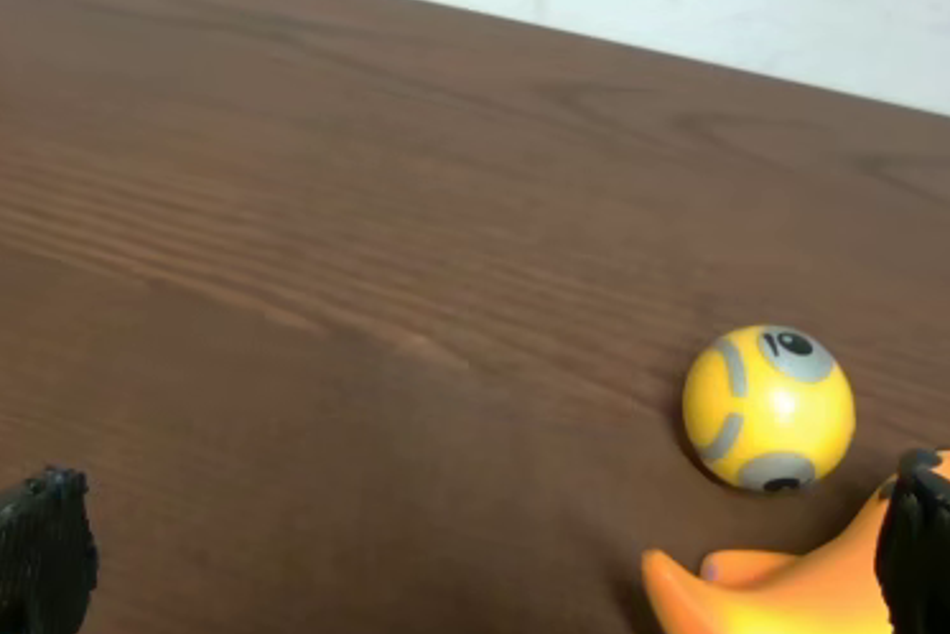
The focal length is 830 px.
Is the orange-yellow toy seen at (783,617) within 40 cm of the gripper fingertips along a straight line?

Yes

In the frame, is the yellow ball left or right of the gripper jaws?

Right

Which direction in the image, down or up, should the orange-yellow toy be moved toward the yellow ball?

Up

